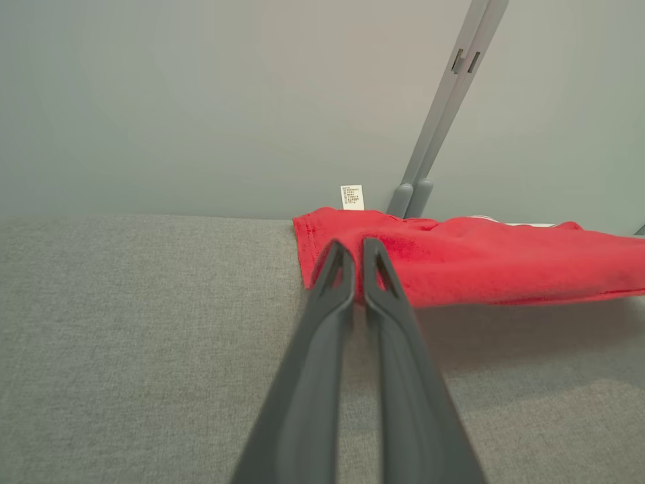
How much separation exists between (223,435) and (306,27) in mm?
455

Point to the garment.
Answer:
(523,265)

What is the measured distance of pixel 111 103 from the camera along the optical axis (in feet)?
1.456

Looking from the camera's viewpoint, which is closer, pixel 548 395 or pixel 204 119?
pixel 548 395

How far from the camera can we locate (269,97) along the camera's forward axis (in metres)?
0.477

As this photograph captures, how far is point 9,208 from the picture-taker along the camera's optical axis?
0.518m

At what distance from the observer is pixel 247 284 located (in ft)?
0.841

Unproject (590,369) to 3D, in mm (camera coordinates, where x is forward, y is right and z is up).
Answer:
(249, 217, -104)

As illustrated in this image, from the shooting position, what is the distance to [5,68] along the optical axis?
39.2cm

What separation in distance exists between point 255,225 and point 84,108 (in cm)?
32.6

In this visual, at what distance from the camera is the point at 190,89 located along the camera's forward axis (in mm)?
450

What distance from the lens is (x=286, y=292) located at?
0.257 m

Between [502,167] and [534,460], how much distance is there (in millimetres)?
618

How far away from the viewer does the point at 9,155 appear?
46.5 cm

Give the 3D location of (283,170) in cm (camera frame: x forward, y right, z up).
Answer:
(56.9, -6.7, 12.4)

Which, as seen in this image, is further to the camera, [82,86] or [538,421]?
[82,86]

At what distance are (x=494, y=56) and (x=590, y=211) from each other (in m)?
0.616

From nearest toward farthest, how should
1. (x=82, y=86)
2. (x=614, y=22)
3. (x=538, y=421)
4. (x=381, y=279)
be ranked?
(x=381, y=279), (x=538, y=421), (x=82, y=86), (x=614, y=22)
